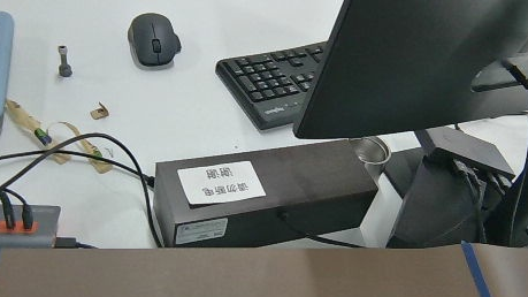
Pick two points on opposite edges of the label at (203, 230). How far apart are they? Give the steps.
Real size ≈ 4.9 cm
Edges: (176, 235), (226, 226)
Size in the image = √((226 - 176)² + (235 - 226)²) = 51 px
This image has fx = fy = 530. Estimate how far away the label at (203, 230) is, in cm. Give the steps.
Distance = focal length · real size / size in the image = 530 · 4.9 / 51 = 50.9 cm
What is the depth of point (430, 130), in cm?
66.6
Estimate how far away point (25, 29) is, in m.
0.752
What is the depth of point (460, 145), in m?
0.678
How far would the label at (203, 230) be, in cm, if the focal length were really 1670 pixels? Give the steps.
Distance = focal length · real size / size in the image = 1670 · 4.9 / 51 = 160.5 cm
